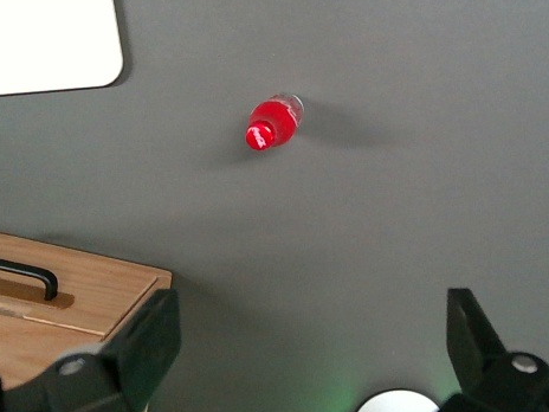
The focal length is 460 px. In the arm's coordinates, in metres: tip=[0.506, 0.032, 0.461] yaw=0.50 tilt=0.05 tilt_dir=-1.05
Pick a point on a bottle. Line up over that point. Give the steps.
Bottle: at (277, 116)
Spot straight below the gripper: (330, 120)
Offset right in the image ~ -0.056 m
Offset up in the image ~ 0.019 m
Image right, in the arm's axes = (cos(yaw), sin(yaw)) = (cos(0.50), sin(0.50)) = (0.878, 0.479)
Image up, in the arm's axes = (-sin(yaw), cos(yaw)) = (-0.479, 0.878)
Move = offset right * image right + offset up * image up = -0.056 * (0.878, 0.479) + 0.019 * (-0.479, 0.878) = (-0.058, -0.010) m
Target = tip + move = (0.506, 0.032) + (-0.058, -0.010) = (0.448, 0.022) m
Length of the move = sqrt((-0.058)**2 + (-0.010)**2) = 0.059 m
Lined up already (within 0.02 m)? 0.059 >= 0.02, so no
